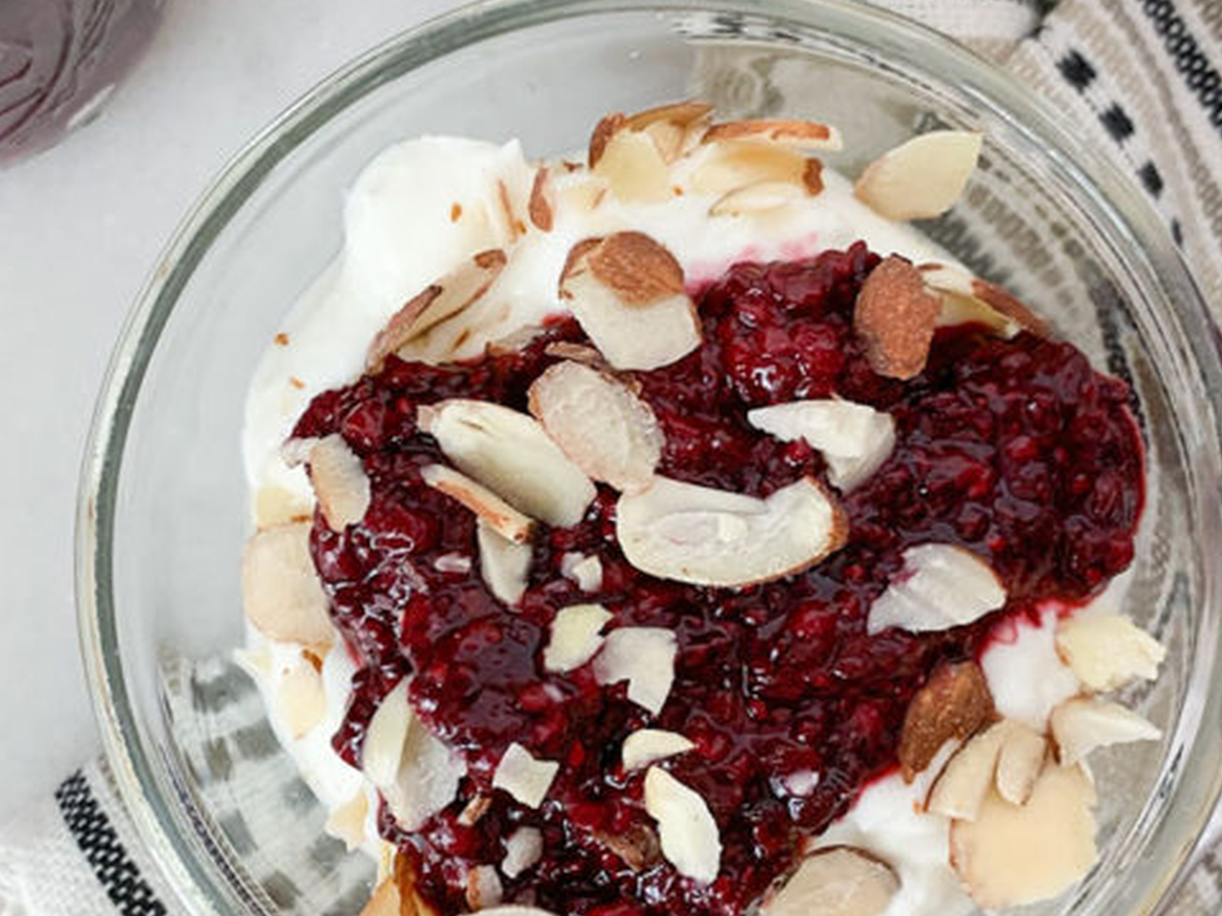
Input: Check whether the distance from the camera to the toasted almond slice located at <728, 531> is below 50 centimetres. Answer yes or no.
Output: yes
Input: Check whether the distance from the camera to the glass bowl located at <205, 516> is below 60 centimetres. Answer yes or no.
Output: yes
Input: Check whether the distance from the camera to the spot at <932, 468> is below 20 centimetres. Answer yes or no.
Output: no
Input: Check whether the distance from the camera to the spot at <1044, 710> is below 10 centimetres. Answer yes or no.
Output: no
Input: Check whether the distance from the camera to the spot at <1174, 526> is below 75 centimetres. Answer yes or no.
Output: yes
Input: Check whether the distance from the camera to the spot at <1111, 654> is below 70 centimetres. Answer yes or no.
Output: yes
